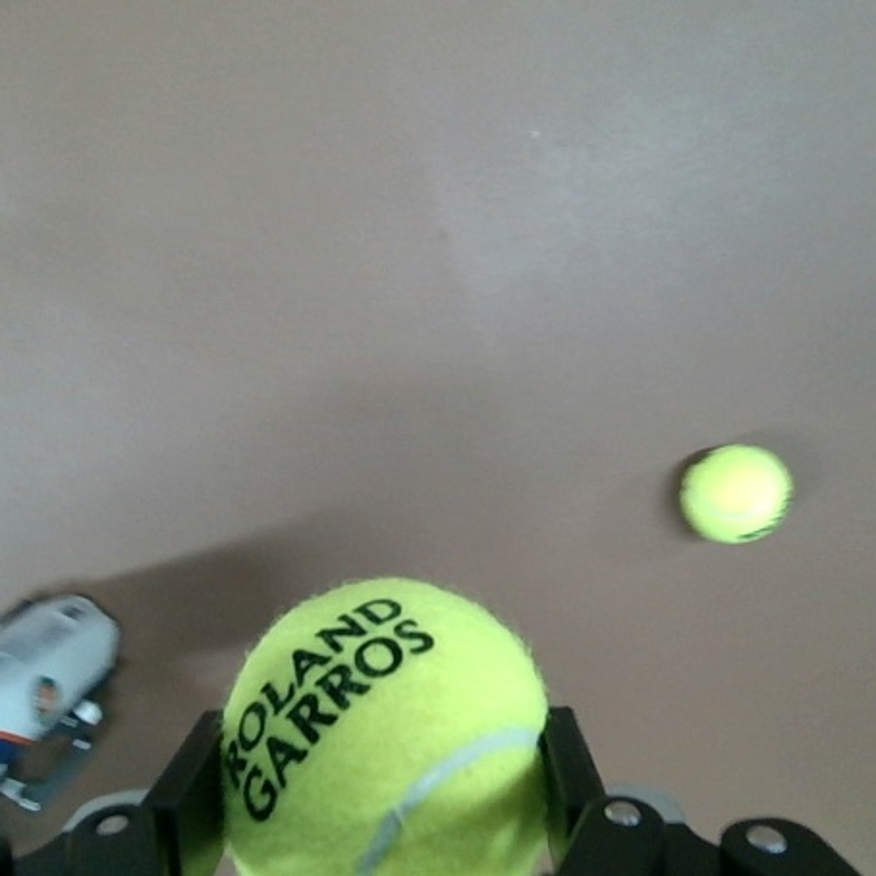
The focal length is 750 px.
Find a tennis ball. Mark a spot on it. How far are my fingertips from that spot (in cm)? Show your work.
Where the fingertips would meet: pixel (387, 738), depth ≈ 16.4 cm
Tennis ball: pixel (386, 709), depth ≈ 12.2 cm
Ahead = object depth − fingertip depth = 12.2 − 16.4 = -4.2 cm
Right of the fingertips ≈ 0.3 cm
Down from the fingertips ≈ -2.0 cm
Straight-line distance = √(ahead² + right² + down²) = √((-4.2)² + 0.3² + (-2.0)²) = 4.7 cm
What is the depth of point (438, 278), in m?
0.520
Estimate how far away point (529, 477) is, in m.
0.547
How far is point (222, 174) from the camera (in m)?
0.511
